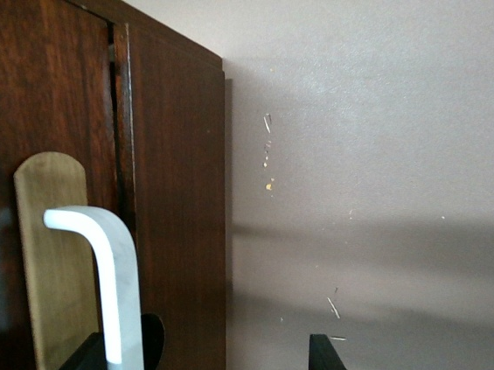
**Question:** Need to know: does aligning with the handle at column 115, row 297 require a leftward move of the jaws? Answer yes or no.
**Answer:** yes

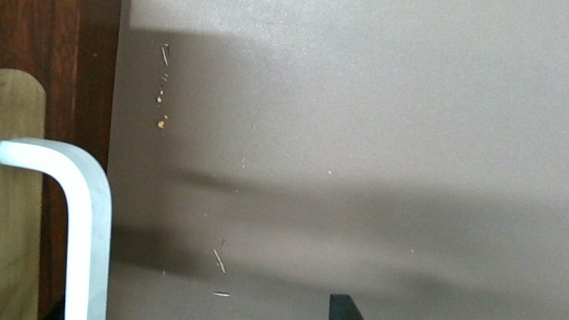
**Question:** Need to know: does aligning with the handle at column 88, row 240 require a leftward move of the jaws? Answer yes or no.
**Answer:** yes

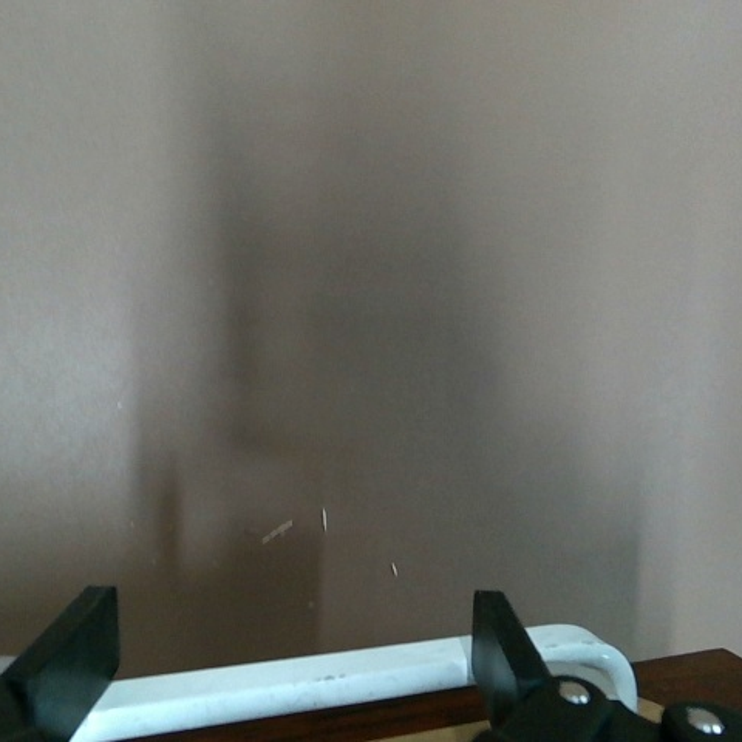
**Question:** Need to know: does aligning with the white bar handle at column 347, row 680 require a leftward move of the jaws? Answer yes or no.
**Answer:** no

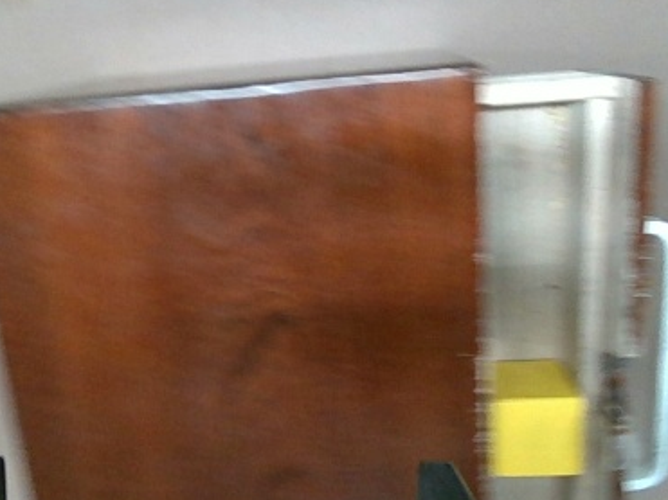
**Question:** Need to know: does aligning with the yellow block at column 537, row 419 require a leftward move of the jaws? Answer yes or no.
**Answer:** no

